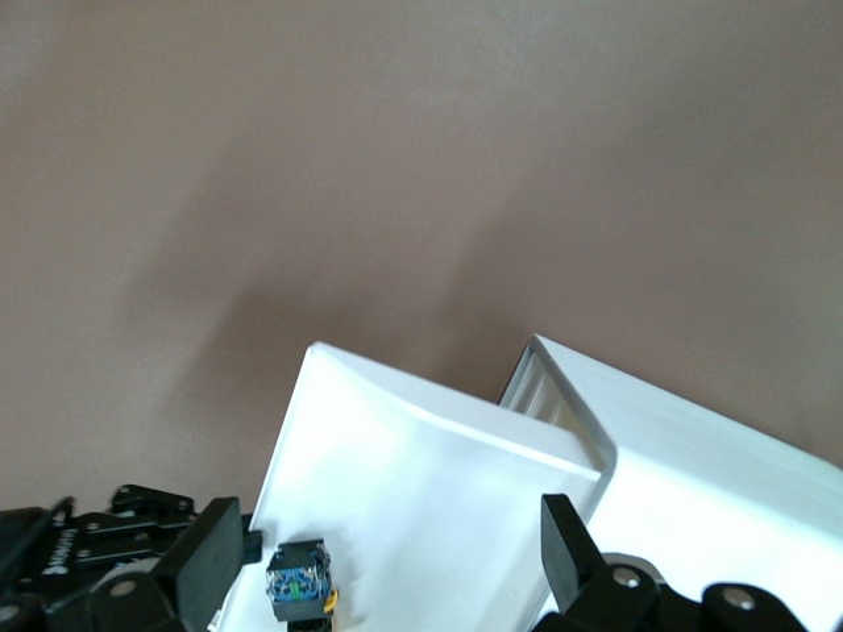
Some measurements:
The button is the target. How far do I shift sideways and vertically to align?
Left by 6.7 cm; down by 12.7 cm.
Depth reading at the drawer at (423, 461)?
Approx. 32.0 cm.
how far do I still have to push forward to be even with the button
Approx. 14.3 cm.
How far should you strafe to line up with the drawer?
Right by 1.1 cm.
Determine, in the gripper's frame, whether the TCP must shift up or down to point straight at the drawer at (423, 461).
Down.
